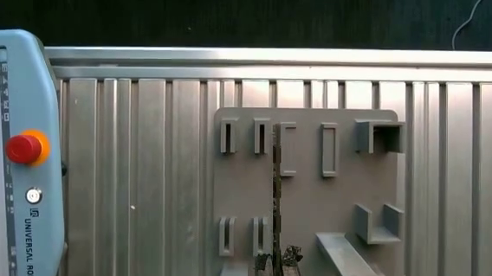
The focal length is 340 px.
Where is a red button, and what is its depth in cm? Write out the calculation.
Position in the image: (24, 149)
Edges: (24, 135), (24, 163)
Span in pixels = 163 - 135 = 28 px
Physical span ≈ 2.7 cm
Depth = focal length × physical span / span in pixels = 340 × 2.7 / 28 = 32.8 cm
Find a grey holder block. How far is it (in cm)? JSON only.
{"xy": [386, 234], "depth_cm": 36.4}
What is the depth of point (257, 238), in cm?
36.4
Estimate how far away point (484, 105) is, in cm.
39.6
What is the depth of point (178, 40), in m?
1.185
